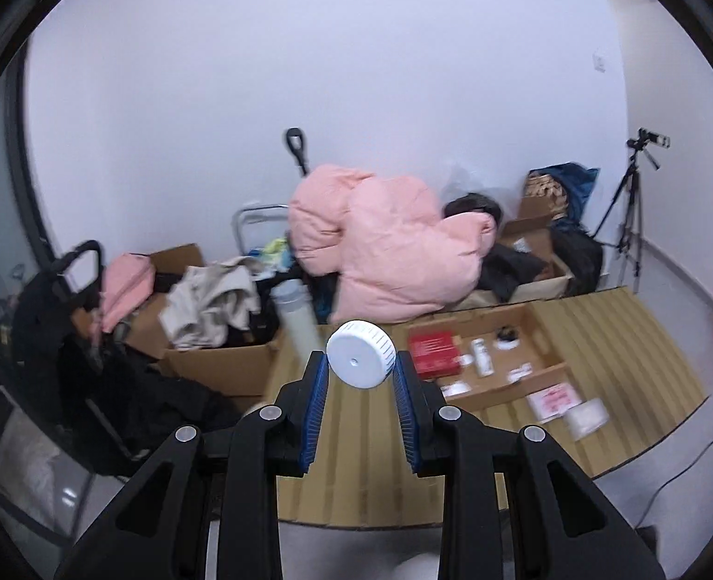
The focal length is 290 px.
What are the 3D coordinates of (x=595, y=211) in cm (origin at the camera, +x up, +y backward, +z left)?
(38.9, -102.2, -120.5)

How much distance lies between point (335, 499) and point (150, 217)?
1.427m

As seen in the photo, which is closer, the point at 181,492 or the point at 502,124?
the point at 181,492

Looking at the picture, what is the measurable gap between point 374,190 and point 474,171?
0.556 m

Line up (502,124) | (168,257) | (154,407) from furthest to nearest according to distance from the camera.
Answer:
(168,257) > (502,124) > (154,407)

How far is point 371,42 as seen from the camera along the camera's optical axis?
0.766 metres

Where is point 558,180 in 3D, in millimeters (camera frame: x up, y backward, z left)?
(444, -891, -827)

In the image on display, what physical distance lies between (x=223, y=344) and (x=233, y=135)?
81.2 cm

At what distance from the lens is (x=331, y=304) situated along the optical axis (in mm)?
882

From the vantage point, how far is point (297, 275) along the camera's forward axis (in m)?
0.868

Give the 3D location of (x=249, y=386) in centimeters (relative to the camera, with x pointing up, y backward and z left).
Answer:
(-29.4, -79.7, 32.8)

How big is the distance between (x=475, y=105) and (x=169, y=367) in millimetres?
1513

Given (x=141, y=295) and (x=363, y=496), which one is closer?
(x=363, y=496)

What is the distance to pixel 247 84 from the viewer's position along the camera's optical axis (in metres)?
0.848

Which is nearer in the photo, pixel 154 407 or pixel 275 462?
pixel 275 462

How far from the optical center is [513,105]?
85.6 centimetres

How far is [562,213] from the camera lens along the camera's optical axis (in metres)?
0.945

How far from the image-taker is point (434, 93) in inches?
34.30

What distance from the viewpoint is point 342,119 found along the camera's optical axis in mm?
940

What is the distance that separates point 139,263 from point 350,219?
1023 millimetres

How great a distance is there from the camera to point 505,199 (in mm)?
977

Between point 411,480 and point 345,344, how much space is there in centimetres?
42.2

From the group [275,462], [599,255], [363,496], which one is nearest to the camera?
[275,462]
